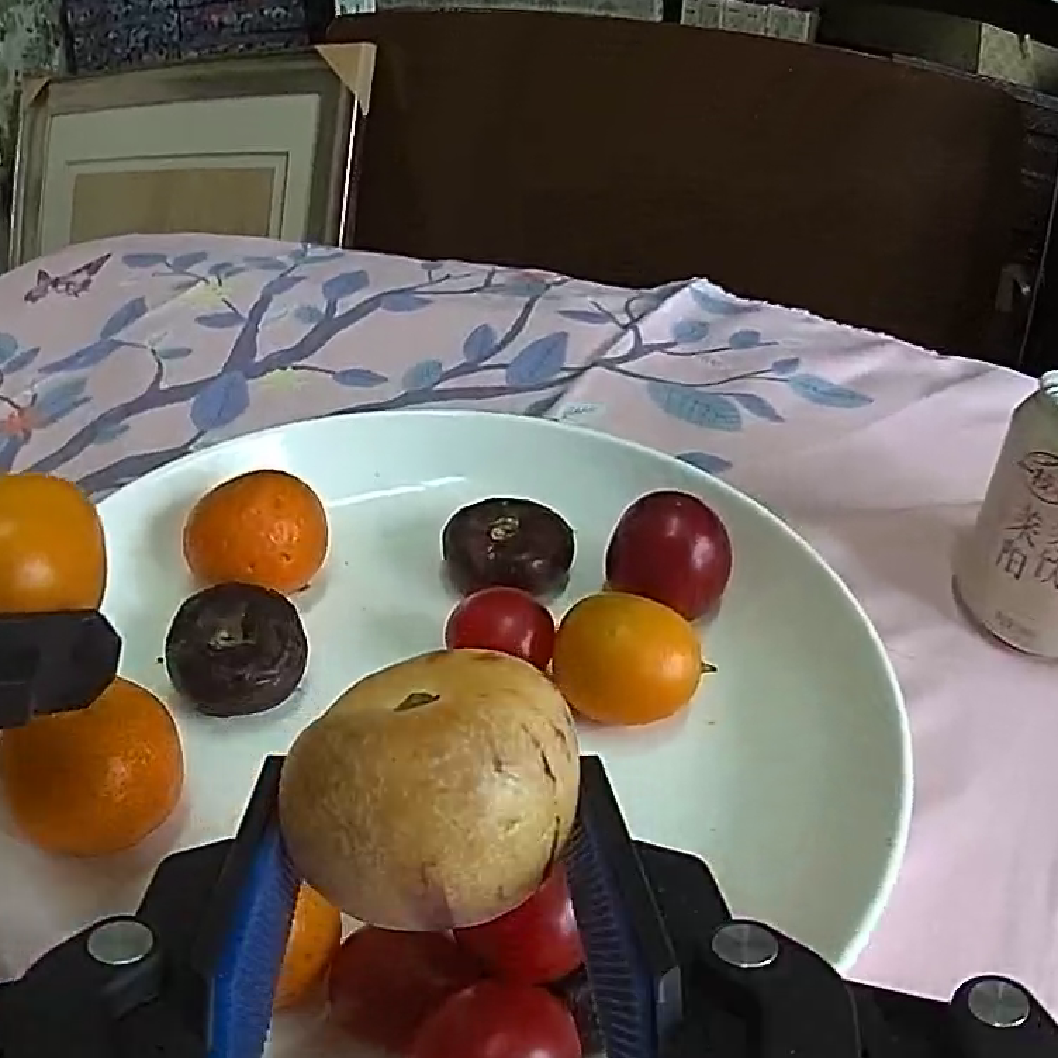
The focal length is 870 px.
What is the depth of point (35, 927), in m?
0.167
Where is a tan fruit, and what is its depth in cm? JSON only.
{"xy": [432, 794], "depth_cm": 10.6}
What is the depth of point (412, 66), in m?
0.992
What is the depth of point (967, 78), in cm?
71.8
